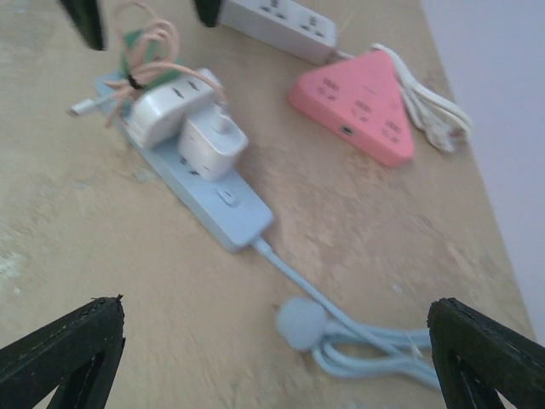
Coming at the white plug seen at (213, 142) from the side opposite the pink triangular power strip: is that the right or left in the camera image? left
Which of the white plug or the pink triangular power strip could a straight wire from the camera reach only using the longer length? the pink triangular power strip
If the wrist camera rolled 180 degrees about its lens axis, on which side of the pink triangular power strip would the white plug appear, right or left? right
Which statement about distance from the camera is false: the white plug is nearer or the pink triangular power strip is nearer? the pink triangular power strip is nearer
